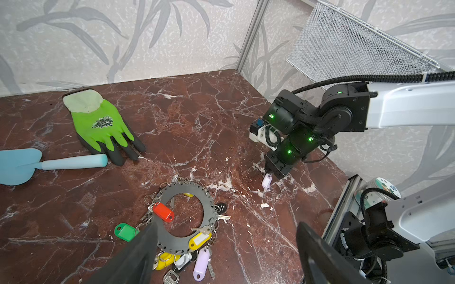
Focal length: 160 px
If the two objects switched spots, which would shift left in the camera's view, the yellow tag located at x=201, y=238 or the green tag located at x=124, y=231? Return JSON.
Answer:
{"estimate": "the yellow tag"}
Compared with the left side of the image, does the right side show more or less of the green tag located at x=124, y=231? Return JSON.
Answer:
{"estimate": "less"}
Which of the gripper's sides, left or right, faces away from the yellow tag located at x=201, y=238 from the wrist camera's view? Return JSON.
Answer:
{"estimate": "right"}
